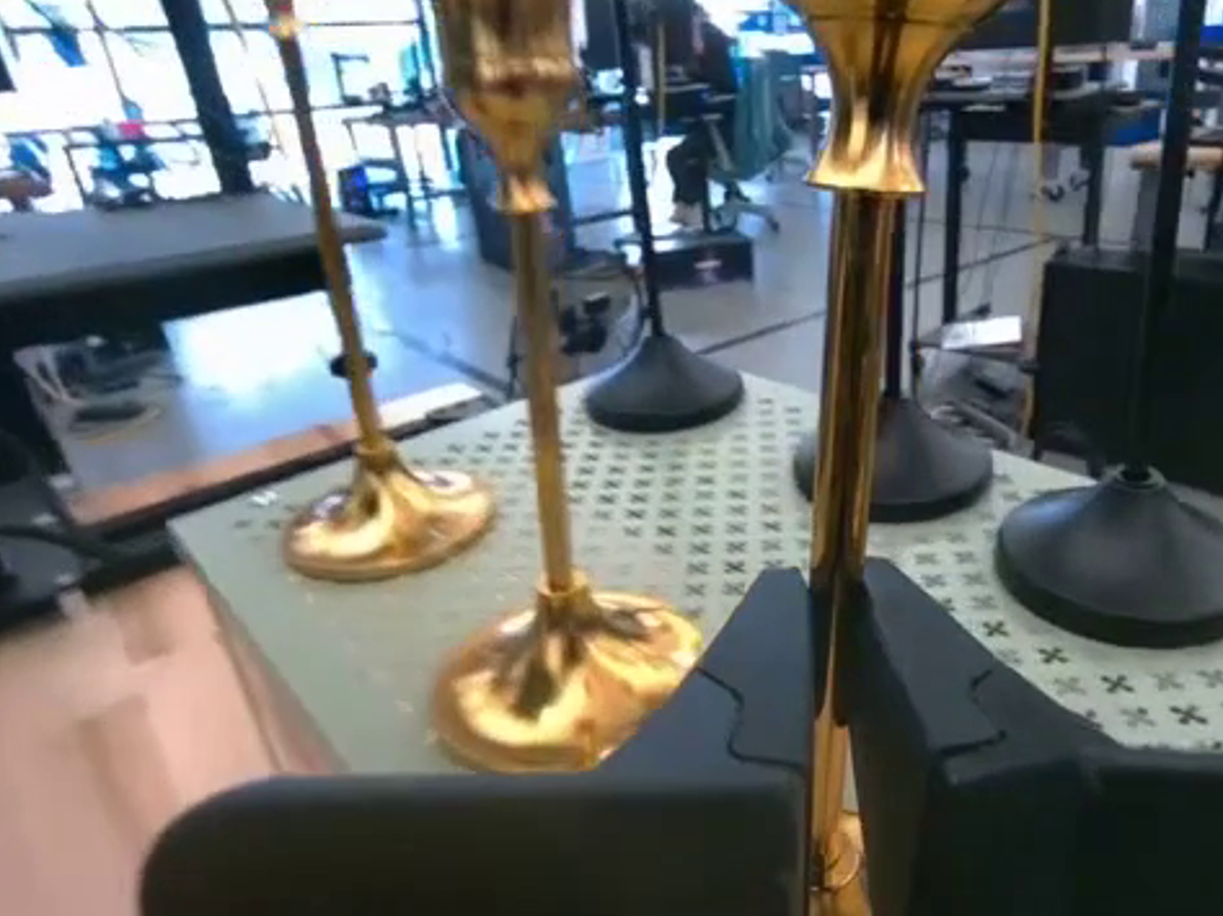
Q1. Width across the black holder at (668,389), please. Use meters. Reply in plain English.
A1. The estimated width of the black holder at (668,389) is 0.062m.

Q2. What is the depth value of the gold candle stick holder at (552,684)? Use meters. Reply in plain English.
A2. The gold candle stick holder at (552,684) appears at a camera distance of 0.186m.

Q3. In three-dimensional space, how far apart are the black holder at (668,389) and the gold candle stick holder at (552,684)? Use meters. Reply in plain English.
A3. The black holder at (668,389) and the gold candle stick holder at (552,684) sit about 0.179m from each other.

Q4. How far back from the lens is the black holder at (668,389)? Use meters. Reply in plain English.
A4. The estimated depth of the black holder at (668,389) from the camera is 0.347m.

